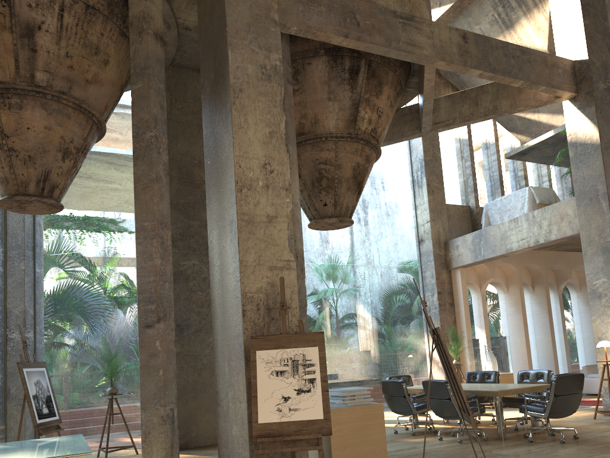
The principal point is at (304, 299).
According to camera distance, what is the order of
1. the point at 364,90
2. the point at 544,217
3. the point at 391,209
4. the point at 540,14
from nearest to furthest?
the point at 364,90 < the point at 544,217 < the point at 540,14 < the point at 391,209

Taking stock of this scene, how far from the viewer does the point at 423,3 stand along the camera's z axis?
8499mm

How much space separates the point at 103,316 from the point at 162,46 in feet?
113

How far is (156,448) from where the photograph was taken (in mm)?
6062

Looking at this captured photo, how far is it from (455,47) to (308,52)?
2.31 meters

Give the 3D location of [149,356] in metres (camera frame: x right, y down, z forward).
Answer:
(-1.85, 0.68, 6.20)

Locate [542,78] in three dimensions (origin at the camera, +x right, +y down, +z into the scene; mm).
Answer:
(4104, -3815, 9028)

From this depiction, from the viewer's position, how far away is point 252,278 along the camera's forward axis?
5.27 meters

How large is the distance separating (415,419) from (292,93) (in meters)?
5.45

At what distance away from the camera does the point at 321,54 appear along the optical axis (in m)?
8.12

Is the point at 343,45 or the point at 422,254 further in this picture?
the point at 422,254

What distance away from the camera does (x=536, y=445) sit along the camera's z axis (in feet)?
22.1

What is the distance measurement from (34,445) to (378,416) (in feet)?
12.8

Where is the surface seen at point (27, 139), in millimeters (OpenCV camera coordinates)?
(-3569, -2061, 6724)

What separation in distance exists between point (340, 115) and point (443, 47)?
1.86 meters

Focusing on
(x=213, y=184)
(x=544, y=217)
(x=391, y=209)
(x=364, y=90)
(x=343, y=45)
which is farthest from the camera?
(x=391, y=209)

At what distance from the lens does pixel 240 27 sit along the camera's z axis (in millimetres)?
5604

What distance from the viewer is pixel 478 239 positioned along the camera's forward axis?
39.9 feet

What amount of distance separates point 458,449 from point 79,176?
44.7 metres

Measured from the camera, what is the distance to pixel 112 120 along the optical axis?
43.2 m

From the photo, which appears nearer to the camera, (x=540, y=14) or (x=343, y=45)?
(x=343, y=45)

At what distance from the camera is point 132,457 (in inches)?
317

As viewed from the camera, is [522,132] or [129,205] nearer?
[522,132]
